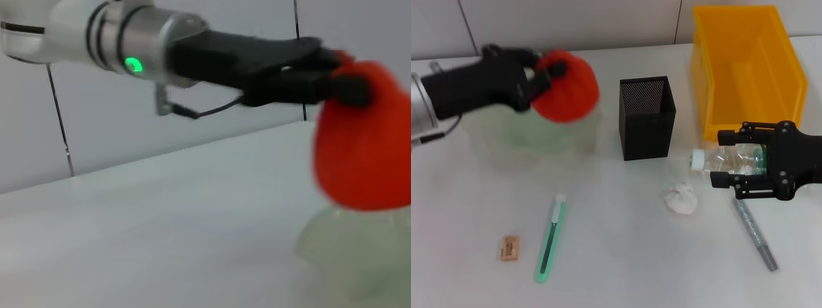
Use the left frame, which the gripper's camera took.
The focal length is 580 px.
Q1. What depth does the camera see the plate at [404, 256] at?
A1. 55.2 centimeters

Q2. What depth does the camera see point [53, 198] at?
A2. 82.9 centimeters

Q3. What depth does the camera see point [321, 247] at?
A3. 52.3 centimeters

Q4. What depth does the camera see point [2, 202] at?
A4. 83.7 centimeters

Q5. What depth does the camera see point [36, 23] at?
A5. 47.7 centimeters

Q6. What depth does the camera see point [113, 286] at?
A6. 59.0 centimeters

